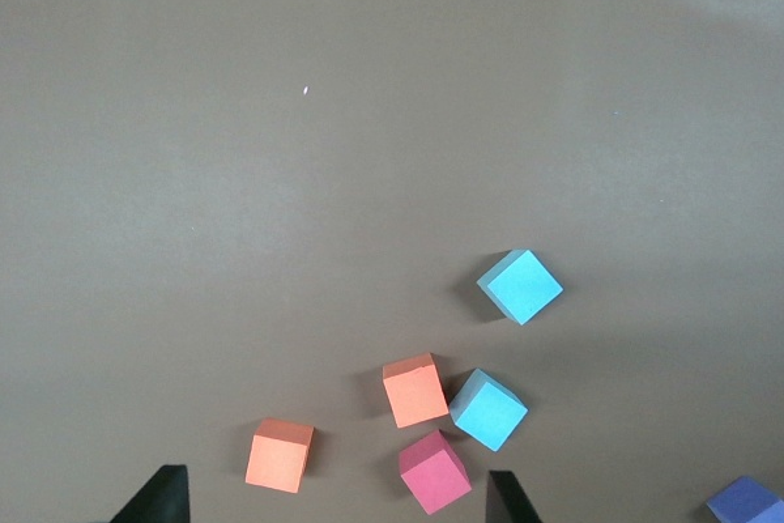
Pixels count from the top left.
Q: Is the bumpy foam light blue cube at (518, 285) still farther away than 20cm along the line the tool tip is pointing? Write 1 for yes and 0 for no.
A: 1
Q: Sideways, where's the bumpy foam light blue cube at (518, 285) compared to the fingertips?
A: That's 16.9cm right.
